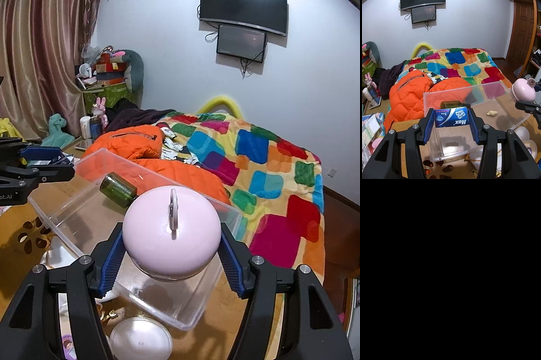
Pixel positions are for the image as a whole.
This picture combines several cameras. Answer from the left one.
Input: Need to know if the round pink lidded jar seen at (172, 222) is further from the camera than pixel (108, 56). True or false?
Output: False
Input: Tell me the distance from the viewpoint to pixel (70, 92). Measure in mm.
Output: 1374
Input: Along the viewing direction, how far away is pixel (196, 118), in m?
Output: 0.902
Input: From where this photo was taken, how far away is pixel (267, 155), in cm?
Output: 62.3
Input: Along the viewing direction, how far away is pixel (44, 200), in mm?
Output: 258
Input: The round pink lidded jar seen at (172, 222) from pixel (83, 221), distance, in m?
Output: 0.224
